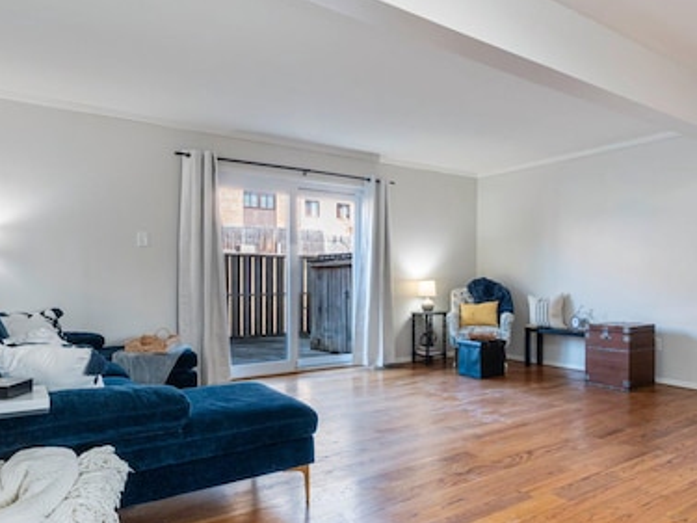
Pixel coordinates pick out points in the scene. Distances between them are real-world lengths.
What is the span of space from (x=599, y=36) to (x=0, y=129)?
453 cm

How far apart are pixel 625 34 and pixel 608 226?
114 inches

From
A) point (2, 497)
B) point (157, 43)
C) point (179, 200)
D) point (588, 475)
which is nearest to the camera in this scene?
point (2, 497)

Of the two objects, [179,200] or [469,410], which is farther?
[179,200]

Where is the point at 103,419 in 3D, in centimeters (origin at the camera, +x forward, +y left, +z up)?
(218, 92, -61)

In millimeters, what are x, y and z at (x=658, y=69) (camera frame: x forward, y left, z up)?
(3215, -2056, 1270)

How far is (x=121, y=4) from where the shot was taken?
300cm

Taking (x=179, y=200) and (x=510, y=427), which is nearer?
(x=510, y=427)

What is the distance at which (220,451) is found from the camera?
2.41 metres

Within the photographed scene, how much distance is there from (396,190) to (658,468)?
14.6 ft

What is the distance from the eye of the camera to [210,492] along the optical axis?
9.27 ft

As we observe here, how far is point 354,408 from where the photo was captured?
14.2 ft

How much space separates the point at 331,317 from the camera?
6771 mm

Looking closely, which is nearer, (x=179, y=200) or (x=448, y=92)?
(x=448, y=92)

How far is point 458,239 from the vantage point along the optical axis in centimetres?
700

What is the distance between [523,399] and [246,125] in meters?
3.66

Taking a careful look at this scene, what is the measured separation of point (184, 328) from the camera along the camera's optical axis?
521cm

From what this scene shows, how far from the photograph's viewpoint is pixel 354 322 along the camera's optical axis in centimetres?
635

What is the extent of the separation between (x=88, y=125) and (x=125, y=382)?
267cm

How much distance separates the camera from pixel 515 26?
2.52m

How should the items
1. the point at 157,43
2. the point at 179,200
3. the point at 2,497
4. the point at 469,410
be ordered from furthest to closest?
the point at 179,200
the point at 469,410
the point at 157,43
the point at 2,497

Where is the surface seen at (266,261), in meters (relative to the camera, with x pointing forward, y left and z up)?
(6.01, 0.85, 0.00)

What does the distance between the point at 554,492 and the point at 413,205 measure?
14.9 ft
